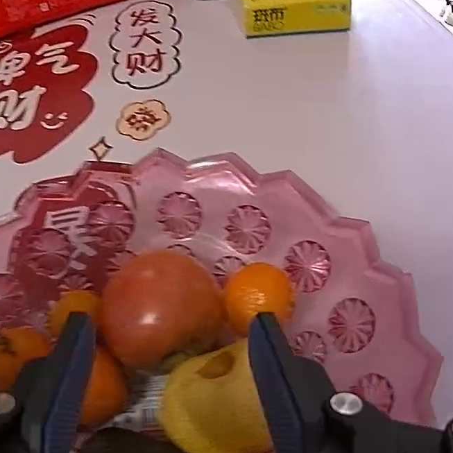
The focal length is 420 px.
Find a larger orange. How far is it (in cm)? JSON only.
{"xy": [252, 290], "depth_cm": 21.0}
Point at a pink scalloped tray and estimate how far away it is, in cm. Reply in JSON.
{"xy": [71, 230], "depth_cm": 25.9}
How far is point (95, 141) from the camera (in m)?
0.378
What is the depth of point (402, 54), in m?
0.412
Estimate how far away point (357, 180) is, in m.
0.314
